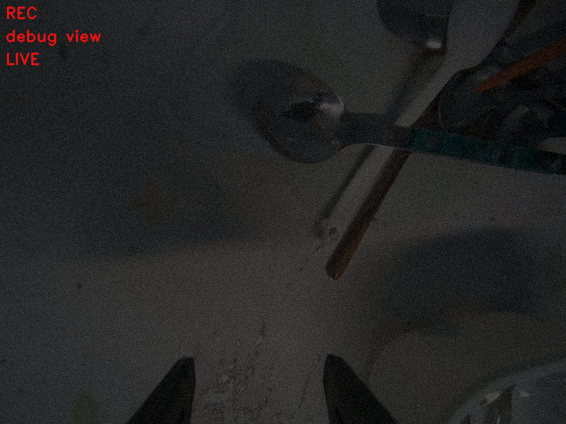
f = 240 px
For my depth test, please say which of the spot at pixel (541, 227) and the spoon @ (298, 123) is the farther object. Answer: The spot at pixel (541, 227).
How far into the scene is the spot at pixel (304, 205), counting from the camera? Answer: 0.154 meters.
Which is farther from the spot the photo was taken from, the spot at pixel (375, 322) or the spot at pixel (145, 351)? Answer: The spot at pixel (375, 322).
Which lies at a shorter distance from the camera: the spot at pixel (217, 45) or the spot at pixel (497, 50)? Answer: The spot at pixel (217, 45).
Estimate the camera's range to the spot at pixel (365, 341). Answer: 0.174 meters.
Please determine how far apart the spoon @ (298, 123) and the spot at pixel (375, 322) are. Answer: 0.138 meters.
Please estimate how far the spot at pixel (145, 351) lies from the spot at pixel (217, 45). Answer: 0.177 meters.
